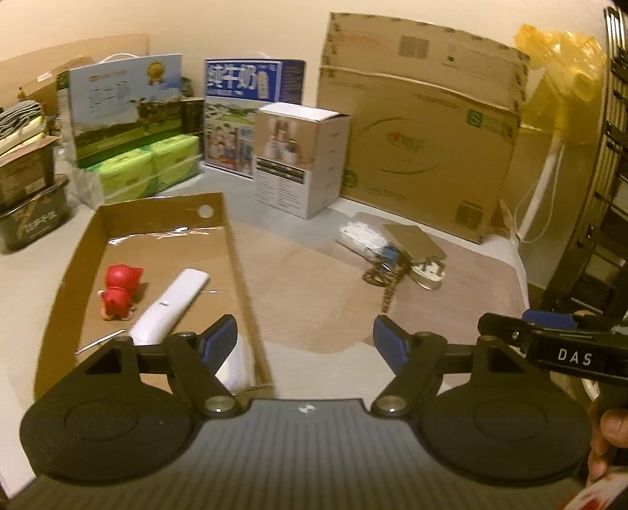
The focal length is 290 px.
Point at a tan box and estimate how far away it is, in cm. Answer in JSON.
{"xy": [299, 146], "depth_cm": 46.2}
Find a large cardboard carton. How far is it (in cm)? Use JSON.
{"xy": [134, 232], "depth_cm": 42.4}
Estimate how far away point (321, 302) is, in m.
0.366
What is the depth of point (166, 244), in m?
0.418
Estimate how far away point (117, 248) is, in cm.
39.4
